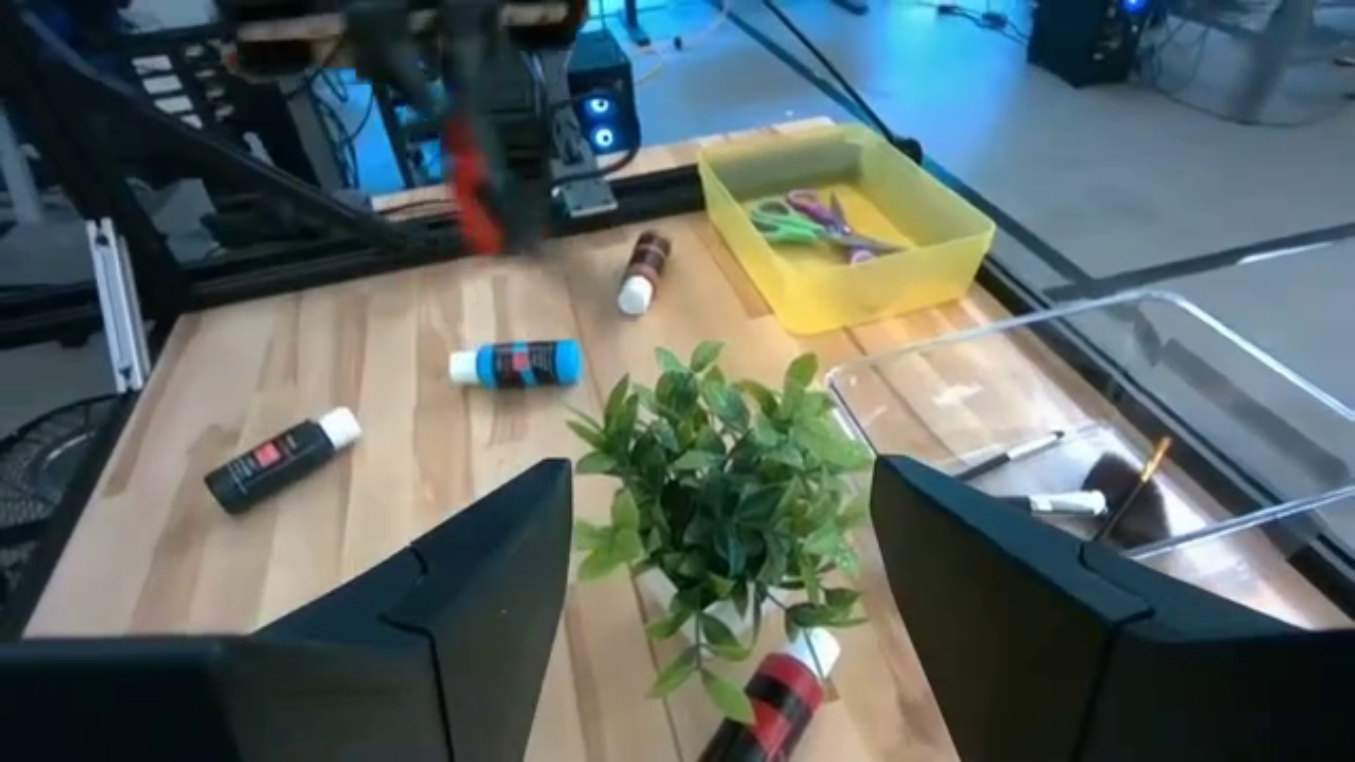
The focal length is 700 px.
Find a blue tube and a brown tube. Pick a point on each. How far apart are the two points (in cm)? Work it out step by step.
Blue tube: at (519, 360), depth ≈ 53.0 cm
Brown tube: at (638, 271), depth ≈ 61.0 cm
Offset in the image plane ≈ 11.8 cm
Depth offset = 61.0 − 53.0 = 8.0 cm
Distance = √(offset in the image plane² + depth offset²) = √(11.8² + 8.0²) = 14.3 cm
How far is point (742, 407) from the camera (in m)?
0.301
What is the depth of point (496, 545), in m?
0.075
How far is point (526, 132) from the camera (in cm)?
63.4
